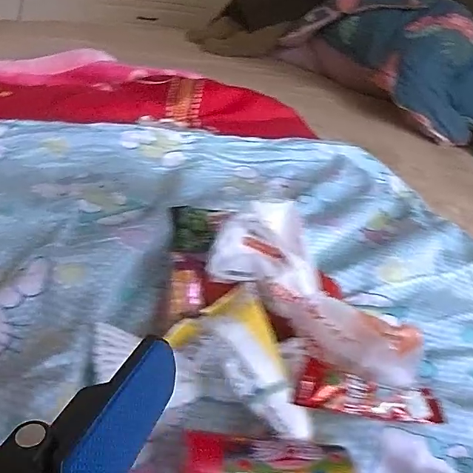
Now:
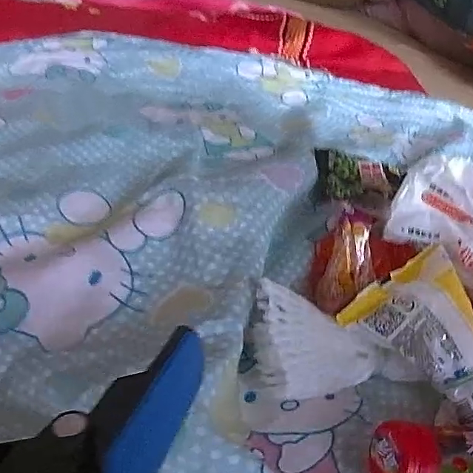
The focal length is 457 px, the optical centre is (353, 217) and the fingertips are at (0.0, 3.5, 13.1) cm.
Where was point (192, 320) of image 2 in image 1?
[46, 356]
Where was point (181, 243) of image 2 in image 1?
[46, 298]
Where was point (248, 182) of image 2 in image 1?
[101, 244]
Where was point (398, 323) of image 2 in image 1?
[203, 351]
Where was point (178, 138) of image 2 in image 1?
[57, 210]
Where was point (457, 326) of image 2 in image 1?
[254, 351]
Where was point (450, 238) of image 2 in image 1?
[262, 275]
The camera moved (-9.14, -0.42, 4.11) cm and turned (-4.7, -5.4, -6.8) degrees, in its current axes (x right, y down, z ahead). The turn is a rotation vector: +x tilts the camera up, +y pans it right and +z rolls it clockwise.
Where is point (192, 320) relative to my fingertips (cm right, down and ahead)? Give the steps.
Match in image 1: (46, 356)
Lens distortion: too large to triangulate
Depth: about 19.0 cm
Right of the camera: about -7.2 cm
Down from the camera: about 4.6 cm
From the fingertips = (right, down, depth) - fingertips = (-7.2, 4.6, 19.0) - (0.0, 3.5, 13.1) = (-7.2, 1.1, 5.9) cm
If I closed now, would that point be between the fingertips? no
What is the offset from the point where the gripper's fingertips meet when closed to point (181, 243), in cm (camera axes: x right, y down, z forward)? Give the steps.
Match in image 1: (46, 298)
Lens distortion: too large to triangulate
Depth: about 22.9 cm
Right of the camera: about -9.1 cm
Down from the camera: about 1.4 cm
From the fingertips = (right, down, depth) - fingertips = (-9.1, 1.4, 22.9) - (0.0, 3.5, 13.1) = (-9.1, -2.1, 9.8) cm
If I closed now, would that point be between the fingertips? no
